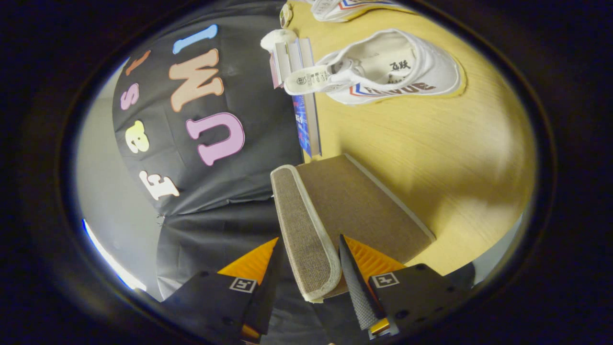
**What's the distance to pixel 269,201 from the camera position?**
98.6 centimetres

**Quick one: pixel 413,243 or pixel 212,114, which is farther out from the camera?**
Pixel 212,114

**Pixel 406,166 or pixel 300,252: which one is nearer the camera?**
Pixel 300,252

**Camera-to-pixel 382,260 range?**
9.0 centimetres

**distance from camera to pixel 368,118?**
22.3 centimetres

